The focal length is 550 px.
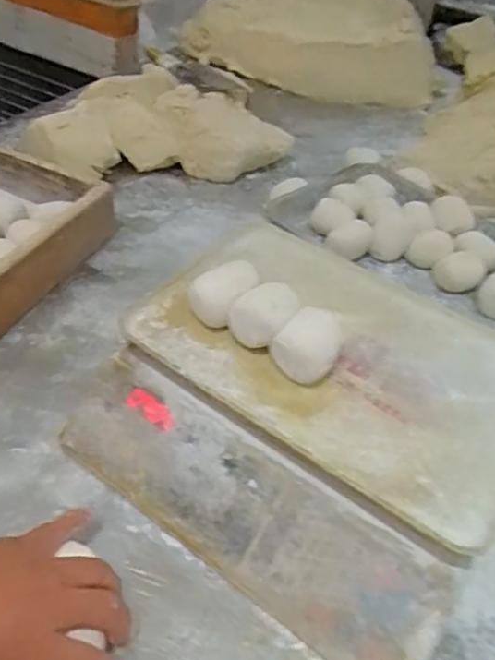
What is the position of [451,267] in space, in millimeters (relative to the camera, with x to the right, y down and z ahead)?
(269, -84, 743)

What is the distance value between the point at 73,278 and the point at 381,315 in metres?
0.37

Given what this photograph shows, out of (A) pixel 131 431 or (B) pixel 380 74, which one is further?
(B) pixel 380 74

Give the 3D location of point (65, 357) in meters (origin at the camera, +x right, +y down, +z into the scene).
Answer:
(-0.195, 0.029, 0.588)

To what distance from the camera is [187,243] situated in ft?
2.44

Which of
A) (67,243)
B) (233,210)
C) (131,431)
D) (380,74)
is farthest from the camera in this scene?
(380,74)

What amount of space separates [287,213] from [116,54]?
4.042ft

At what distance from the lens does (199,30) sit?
3.886 feet

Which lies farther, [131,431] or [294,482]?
[131,431]

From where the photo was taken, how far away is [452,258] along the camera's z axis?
0.74 m

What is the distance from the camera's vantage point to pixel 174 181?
85.4 cm

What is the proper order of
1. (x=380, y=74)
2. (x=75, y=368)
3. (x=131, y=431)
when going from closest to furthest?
(x=131, y=431)
(x=75, y=368)
(x=380, y=74)

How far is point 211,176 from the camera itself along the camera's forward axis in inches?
33.53

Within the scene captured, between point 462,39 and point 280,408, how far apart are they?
1.28 m

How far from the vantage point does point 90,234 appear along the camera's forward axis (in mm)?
669

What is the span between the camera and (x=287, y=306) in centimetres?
49.3

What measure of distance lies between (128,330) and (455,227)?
51.1cm

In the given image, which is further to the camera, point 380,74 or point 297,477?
point 380,74

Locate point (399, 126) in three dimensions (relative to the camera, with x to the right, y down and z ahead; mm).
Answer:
(306, -411, 1110)

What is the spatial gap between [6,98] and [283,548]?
6.963 feet

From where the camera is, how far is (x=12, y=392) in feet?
1.79

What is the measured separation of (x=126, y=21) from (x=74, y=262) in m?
1.27

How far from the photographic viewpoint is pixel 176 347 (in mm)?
485
